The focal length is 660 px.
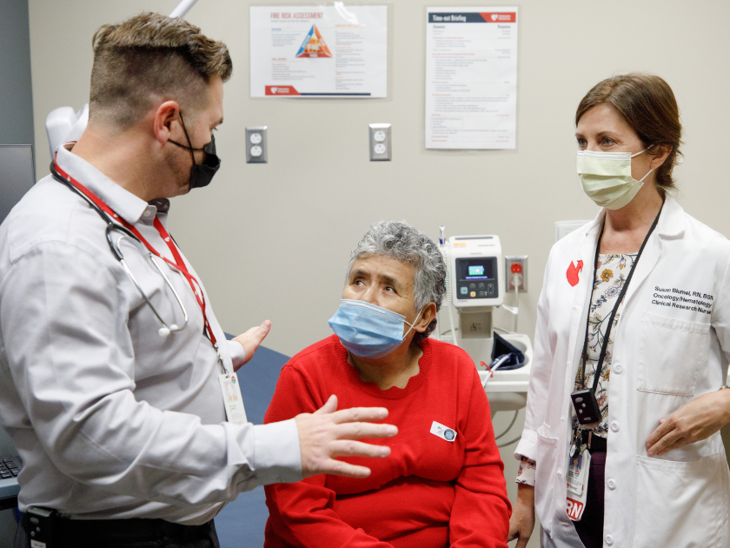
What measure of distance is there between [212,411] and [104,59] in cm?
58

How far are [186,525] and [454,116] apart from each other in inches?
82.2

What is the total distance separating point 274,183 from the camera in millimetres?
2806

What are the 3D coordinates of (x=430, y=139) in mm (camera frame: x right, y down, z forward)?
(273, -559, 2761)

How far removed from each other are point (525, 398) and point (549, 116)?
4.05 feet

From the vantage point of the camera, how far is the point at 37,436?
972mm

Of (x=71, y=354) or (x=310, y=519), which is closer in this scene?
(x=71, y=354)

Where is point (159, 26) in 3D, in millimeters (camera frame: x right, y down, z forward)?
(-318, -382, 1024)

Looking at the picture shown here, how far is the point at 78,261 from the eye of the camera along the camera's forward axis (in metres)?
0.88

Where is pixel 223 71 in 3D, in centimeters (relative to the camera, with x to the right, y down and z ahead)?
(-24, -34, 112)

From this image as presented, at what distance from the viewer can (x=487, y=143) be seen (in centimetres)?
276

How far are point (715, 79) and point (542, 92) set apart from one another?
694 mm

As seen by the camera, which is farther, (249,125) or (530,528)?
(249,125)

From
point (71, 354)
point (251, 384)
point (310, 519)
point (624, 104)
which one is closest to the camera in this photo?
point (71, 354)

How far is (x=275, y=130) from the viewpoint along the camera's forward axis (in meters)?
2.78

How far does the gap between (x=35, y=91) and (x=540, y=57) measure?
83.0 inches

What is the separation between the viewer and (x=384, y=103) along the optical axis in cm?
276

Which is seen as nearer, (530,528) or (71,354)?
(71,354)

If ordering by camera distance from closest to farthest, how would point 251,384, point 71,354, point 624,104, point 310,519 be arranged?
point 71,354 → point 310,519 → point 624,104 → point 251,384

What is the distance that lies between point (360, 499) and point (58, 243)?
2.71 feet

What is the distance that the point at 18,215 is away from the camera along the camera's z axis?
93 cm

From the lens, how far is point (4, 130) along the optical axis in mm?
2498

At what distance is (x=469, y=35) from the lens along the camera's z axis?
271cm
